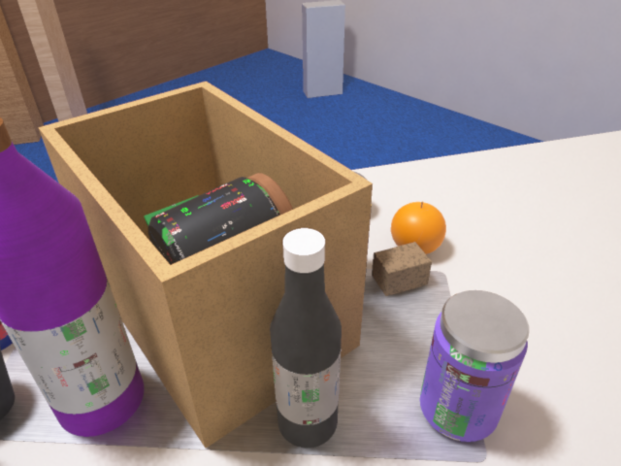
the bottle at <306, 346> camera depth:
39.8 centimeters
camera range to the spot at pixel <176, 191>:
67.1 centimeters
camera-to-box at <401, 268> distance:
62.5 centimeters
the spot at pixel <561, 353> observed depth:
57.3 centimeters
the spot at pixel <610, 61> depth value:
232.7 centimeters
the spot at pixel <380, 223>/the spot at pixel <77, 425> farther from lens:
the spot at pixel <380, 223>
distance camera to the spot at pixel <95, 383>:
45.8 centimeters
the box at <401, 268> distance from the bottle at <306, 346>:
25.8 centimeters
